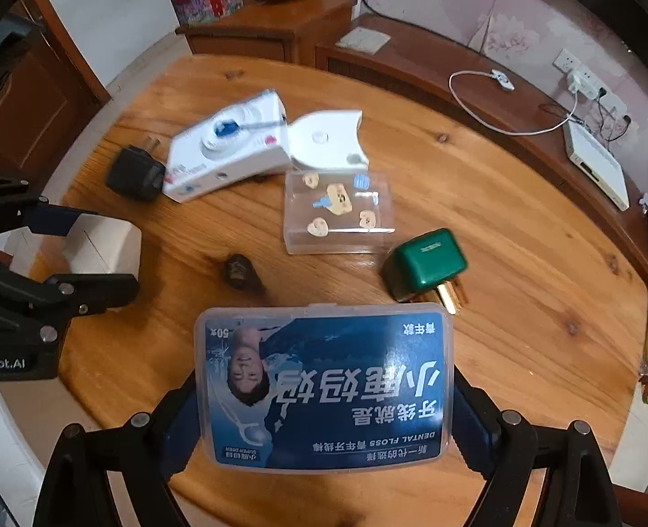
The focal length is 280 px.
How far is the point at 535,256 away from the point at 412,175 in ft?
0.370

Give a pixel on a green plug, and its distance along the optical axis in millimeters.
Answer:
(426, 261), 127 millimeters

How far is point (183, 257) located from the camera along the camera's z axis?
0.166 m

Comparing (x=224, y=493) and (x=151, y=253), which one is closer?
(x=224, y=493)

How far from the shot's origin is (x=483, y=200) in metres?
0.179

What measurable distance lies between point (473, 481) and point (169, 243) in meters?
0.264

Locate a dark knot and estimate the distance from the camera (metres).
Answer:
(241, 271), 0.164 metres

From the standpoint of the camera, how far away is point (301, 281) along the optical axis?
16.2 cm

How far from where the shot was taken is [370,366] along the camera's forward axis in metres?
0.080

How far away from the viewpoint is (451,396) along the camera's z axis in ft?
0.258

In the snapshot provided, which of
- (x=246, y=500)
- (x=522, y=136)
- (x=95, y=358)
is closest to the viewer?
(x=246, y=500)

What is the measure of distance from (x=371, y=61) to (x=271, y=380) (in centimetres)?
84.6

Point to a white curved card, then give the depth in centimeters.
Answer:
[327,140], 16.8 centimeters

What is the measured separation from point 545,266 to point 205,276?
24.4cm

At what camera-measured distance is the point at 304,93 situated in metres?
0.207

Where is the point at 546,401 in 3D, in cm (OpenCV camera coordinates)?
(16.5, 9.8, 13.8)

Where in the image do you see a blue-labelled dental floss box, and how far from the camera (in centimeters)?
(325, 389), 7.8 centimeters

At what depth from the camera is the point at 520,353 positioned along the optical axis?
14.9 centimetres

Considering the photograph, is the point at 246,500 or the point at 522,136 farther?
the point at 522,136

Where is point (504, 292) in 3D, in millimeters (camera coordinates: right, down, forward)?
(123, 18, 161)

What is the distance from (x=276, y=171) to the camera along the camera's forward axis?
0.580ft
